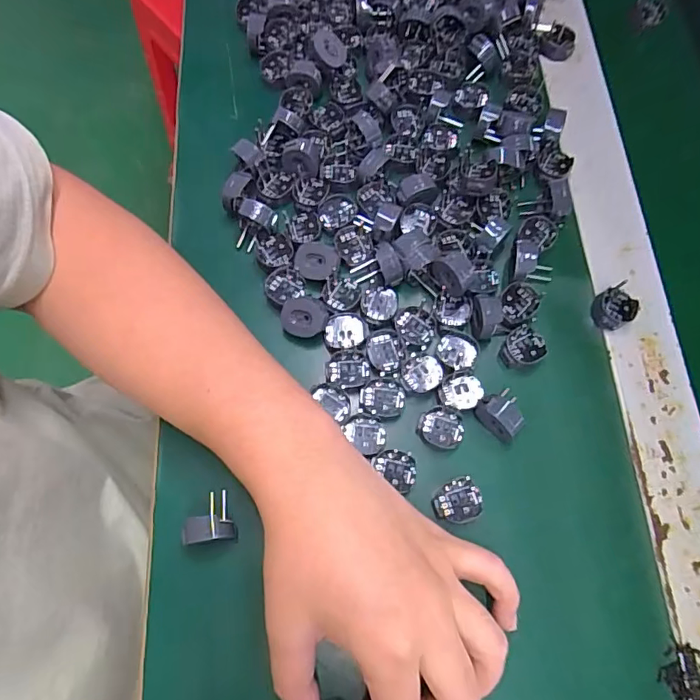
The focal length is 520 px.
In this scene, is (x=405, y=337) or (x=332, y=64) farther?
(x=332, y=64)

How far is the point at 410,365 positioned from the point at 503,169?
0.526ft

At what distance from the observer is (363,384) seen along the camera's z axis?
330mm

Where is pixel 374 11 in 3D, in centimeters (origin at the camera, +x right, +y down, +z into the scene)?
(2.0, -27.1, 41.5)

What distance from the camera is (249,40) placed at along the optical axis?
1.380ft

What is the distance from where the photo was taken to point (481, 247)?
35.2 cm

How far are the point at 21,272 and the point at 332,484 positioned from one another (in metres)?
0.20

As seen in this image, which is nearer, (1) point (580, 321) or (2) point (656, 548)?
(2) point (656, 548)

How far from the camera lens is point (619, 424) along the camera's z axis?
32.9 centimetres

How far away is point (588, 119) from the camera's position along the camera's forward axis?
0.41 m

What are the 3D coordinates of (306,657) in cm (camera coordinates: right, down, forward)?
(-2.1, 15.2, 25.7)

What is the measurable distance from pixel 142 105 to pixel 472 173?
1607 millimetres

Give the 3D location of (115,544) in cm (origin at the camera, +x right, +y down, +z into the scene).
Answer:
(-15.2, 12.6, 33.7)

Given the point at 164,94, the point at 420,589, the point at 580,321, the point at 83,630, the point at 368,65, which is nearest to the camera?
the point at 420,589

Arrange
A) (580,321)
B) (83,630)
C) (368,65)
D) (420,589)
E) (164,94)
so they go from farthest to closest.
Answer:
1. (164,94)
2. (368,65)
3. (580,321)
4. (83,630)
5. (420,589)

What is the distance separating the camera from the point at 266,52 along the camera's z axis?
42.1cm

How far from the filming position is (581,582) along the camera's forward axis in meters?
0.31

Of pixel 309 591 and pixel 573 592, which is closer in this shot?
pixel 309 591

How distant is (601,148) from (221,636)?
1.404ft

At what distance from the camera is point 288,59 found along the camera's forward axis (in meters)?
0.41

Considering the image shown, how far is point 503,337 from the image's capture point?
0.35 meters

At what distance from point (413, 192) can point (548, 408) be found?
0.562 ft

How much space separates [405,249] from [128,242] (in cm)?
17.4
